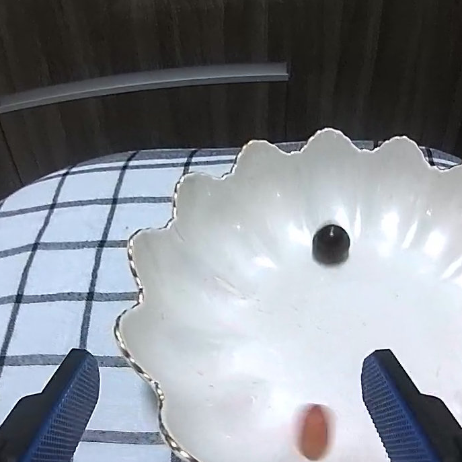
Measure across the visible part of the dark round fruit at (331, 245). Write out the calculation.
True size ≈ 3.0 cm
Opposite edges: (331, 224), (331, 265)
Apparent size = 265 - 224 = 41 px
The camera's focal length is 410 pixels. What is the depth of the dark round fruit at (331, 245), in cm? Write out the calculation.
Depth = focal length · true size / apparent size = 410 · 3.0 / 41 = 30.0 cm
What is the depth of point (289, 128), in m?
0.82
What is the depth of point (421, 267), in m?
0.29
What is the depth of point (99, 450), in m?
0.21
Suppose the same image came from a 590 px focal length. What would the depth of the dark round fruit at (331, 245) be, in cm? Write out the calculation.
Depth = focal length · true size / apparent size = 590 · 3.0 / 41 = 43.2 cm
